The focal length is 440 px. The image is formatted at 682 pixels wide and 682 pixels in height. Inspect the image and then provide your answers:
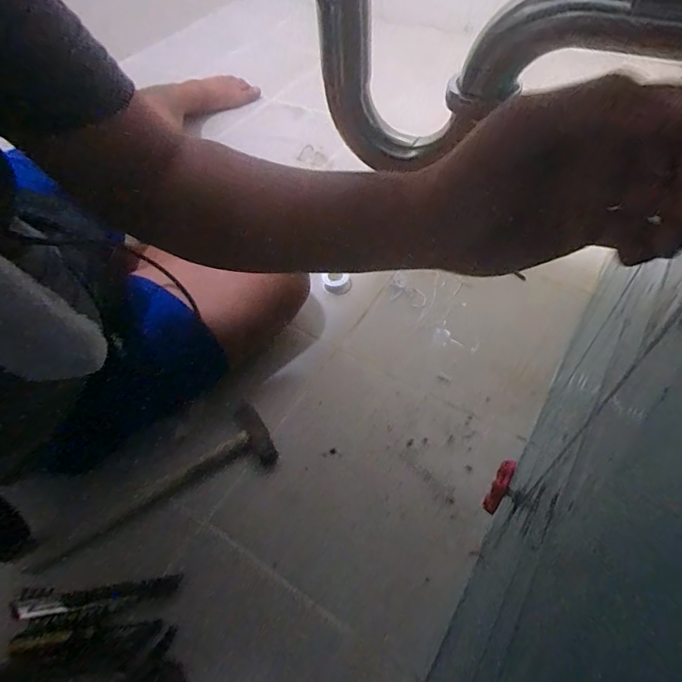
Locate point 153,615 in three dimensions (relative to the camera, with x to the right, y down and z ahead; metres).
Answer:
(-0.202, 0.297, 0.475)

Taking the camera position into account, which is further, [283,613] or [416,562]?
[416,562]

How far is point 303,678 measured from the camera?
381 mm

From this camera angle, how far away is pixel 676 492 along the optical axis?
490mm

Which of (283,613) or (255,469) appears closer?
(283,613)

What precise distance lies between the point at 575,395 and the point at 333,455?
0.331 m

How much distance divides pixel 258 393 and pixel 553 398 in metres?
0.409

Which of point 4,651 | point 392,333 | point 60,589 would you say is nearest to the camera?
point 4,651

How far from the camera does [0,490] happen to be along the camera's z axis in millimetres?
503

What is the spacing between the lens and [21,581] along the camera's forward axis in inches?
21.26

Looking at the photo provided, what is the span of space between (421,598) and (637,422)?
1.093ft

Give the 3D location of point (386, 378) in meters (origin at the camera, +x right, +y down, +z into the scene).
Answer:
(0.069, 0.056, 0.663)

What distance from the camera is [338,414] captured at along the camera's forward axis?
62.9 cm

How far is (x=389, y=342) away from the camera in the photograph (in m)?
0.707

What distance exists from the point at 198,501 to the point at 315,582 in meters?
0.182

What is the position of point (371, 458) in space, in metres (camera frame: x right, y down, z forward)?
(0.042, 0.158, 0.594)

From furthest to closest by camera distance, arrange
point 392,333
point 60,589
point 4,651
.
point 392,333, point 60,589, point 4,651

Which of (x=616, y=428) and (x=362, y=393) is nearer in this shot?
(x=616, y=428)

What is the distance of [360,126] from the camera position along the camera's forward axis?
0.307 m

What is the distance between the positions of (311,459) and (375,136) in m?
0.422

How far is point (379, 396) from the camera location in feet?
2.116

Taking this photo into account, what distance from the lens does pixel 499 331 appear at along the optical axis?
0.736m

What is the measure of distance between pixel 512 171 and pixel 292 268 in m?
0.166
